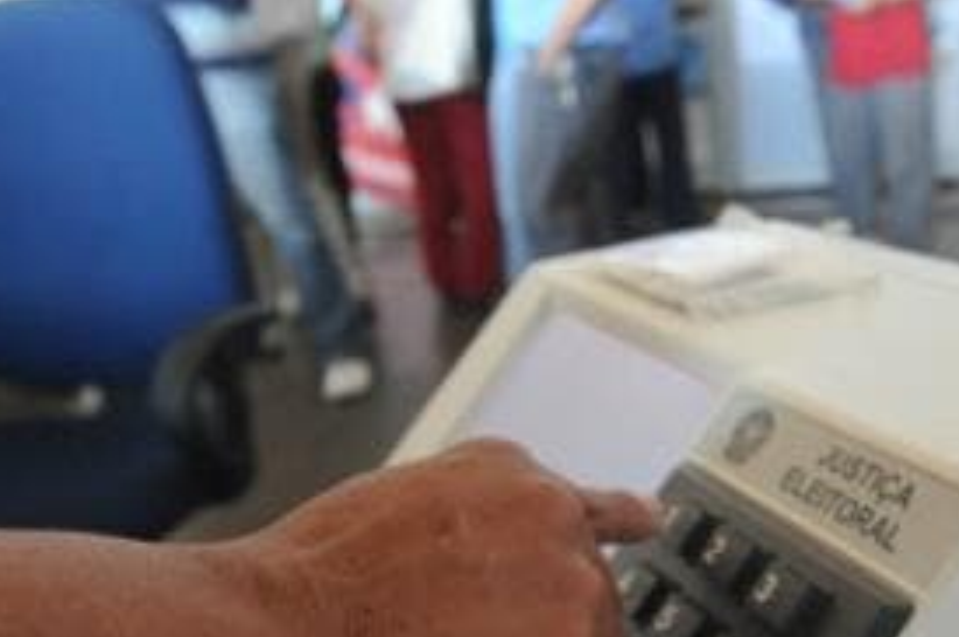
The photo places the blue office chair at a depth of two hundred nineteen centimetres.
